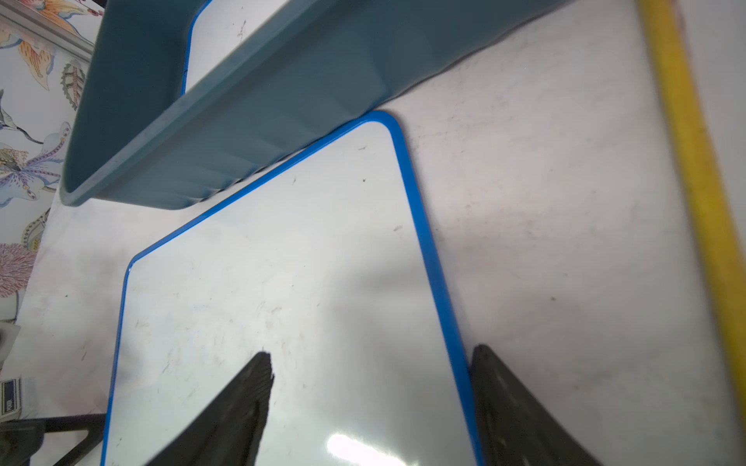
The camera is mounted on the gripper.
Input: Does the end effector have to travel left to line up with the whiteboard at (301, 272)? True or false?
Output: True.
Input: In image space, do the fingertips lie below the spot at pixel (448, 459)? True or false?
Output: False.
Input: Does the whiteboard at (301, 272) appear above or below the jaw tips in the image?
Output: Above.
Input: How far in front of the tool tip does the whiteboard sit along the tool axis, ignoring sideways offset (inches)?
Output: 2.3
